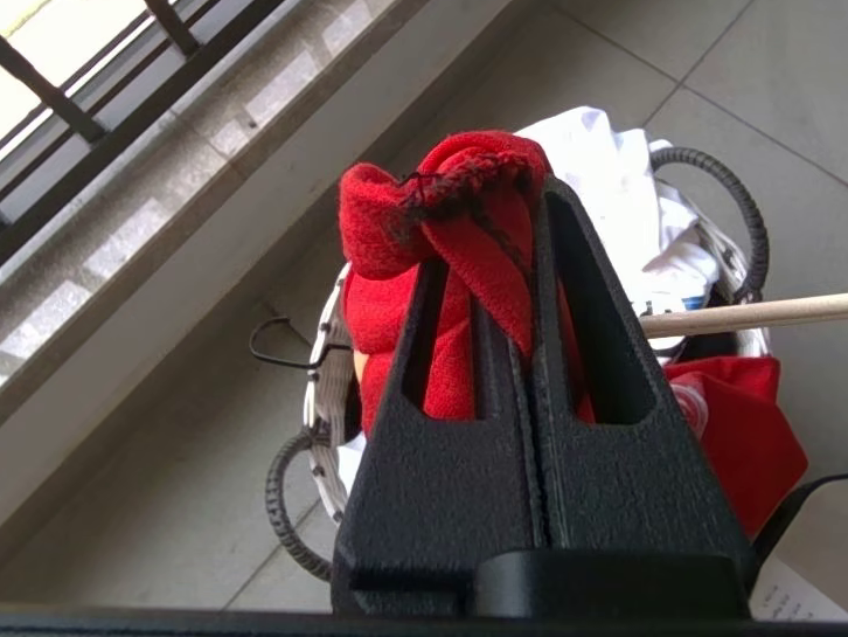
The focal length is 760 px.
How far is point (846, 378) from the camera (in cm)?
87.3
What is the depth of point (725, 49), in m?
1.069
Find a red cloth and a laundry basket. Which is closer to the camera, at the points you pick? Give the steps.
Red cloth: at (724, 387), depth ≈ 54.7 cm
Laundry basket: at (329, 404), depth ≈ 63.1 cm
Comparison: 54.7 < 63.1
Closer: red cloth
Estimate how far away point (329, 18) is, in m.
0.840
